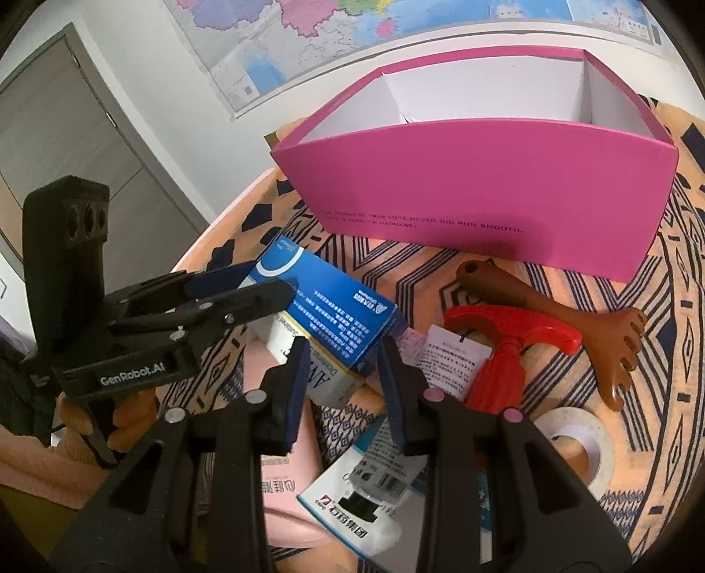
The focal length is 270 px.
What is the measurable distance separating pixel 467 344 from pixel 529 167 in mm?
96

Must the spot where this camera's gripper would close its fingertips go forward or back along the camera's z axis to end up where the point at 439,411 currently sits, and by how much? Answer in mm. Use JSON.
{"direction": "back", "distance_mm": 62}

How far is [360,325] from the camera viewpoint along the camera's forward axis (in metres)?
0.126

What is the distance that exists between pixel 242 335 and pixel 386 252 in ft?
0.499

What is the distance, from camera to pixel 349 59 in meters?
0.348

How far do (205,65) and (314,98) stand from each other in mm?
371

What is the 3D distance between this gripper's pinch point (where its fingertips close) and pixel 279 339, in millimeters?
40

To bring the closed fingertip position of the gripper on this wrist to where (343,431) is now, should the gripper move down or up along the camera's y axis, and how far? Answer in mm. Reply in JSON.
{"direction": "down", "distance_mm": 56}

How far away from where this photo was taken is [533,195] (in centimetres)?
11.6

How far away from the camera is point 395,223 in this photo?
0.209m

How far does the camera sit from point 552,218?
0.388 ft

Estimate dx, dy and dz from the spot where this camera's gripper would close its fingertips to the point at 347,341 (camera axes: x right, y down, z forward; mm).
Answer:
(1, -6, -4)

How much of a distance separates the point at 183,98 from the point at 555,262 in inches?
40.20

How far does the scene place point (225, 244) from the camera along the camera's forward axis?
382 millimetres

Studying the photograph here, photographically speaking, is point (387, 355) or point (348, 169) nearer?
point (387, 355)

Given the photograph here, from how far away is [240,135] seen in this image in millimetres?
676

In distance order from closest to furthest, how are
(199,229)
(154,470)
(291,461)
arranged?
1. (154,470)
2. (291,461)
3. (199,229)

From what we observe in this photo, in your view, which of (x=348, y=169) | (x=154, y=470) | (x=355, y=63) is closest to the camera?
(x=154, y=470)

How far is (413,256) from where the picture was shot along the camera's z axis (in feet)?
0.697

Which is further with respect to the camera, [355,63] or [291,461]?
[355,63]

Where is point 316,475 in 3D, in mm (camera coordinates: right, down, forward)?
(-14, 109, 119)

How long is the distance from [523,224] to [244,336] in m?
0.240

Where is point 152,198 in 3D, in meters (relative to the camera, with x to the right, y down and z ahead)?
(-0.938, -0.389, 1.064)

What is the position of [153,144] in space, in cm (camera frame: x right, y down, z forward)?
(-93.5, -65.4, 98.6)

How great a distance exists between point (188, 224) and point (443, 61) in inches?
54.02

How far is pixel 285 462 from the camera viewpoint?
0.124 m

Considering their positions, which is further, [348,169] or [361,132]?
[348,169]
